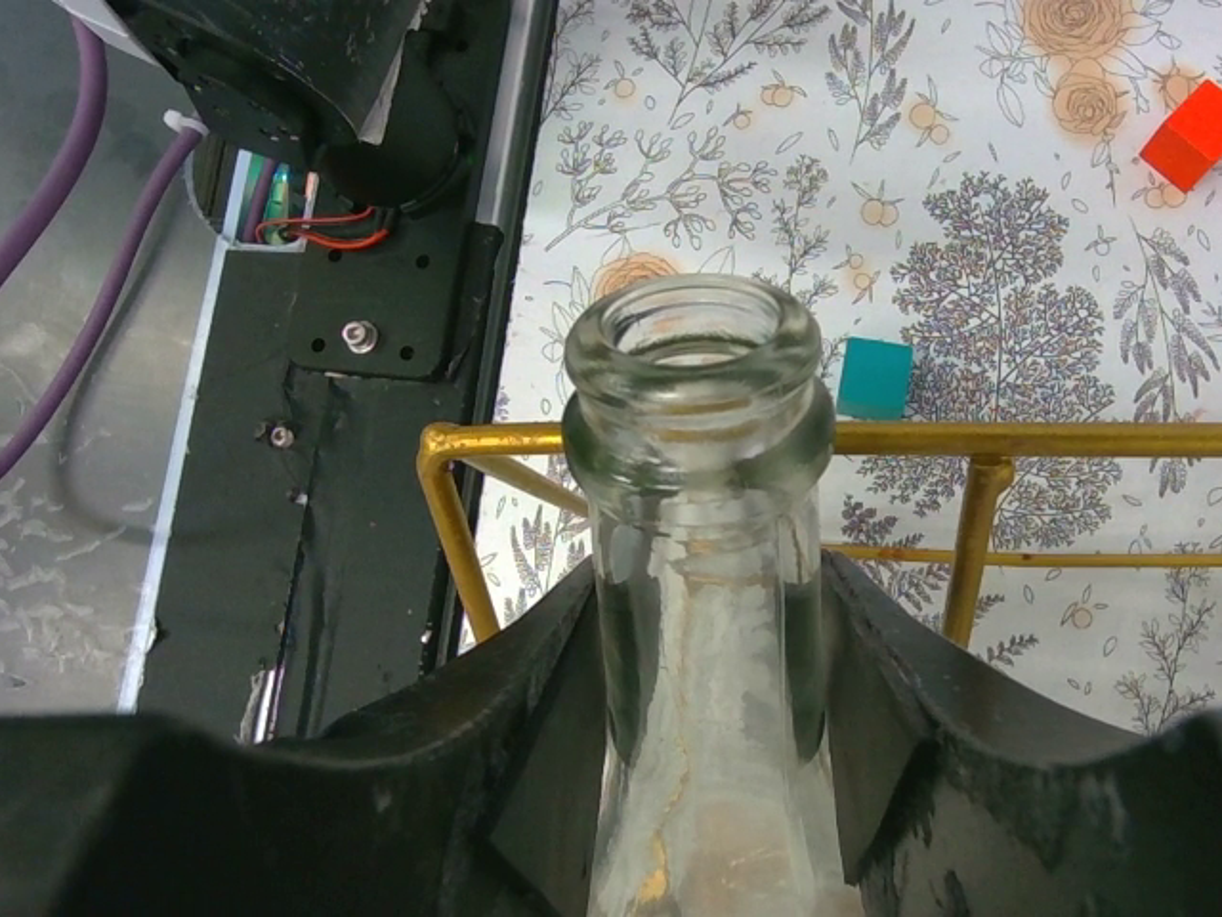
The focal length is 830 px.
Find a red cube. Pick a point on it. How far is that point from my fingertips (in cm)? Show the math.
Where the fingertips would meet: pixel (717, 569), depth ~ 14.9 cm
Red cube: pixel (1205, 125), depth ~ 31.0 cm
Forward = object depth - fingertip depth = 31.0 - 14.9 = 16.1 cm
Right of the fingertips ~ 18.4 cm
Down from the fingertips ~ -14.8 cm
Straight-line distance = sqrt(forward**2 + right**2 + down**2) = sqrt(16.1**2 + 18.4**2 + (-14.8)**2) = 28.6 cm
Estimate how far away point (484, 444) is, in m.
0.124
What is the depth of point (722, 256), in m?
0.347
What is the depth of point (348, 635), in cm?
33.7
